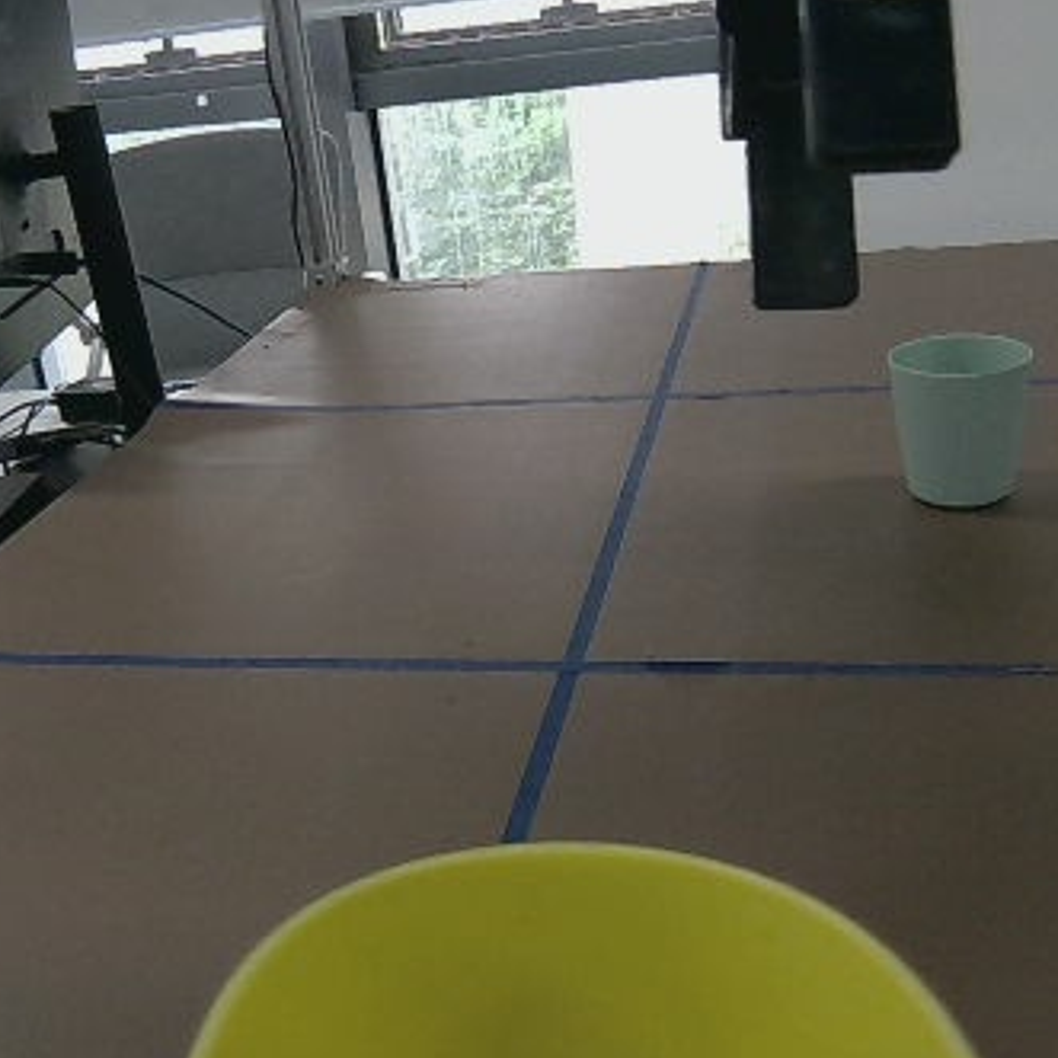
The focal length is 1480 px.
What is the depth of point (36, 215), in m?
1.25
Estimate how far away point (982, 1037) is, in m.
0.47
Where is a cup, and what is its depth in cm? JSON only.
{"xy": [960, 381], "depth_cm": 80.1}
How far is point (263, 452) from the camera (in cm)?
104.9
